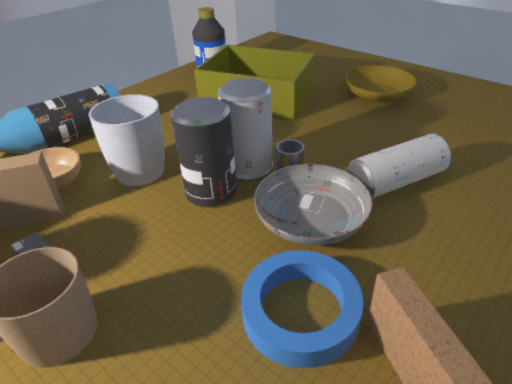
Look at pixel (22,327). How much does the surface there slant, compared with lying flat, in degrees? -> 90°
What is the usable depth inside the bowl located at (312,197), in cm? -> 2.8 cm
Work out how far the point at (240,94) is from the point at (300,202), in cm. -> 14.9 cm
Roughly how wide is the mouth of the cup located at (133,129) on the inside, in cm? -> 7.9 cm
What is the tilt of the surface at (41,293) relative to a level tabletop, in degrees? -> 86°
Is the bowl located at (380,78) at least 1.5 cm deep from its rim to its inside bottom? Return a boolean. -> true
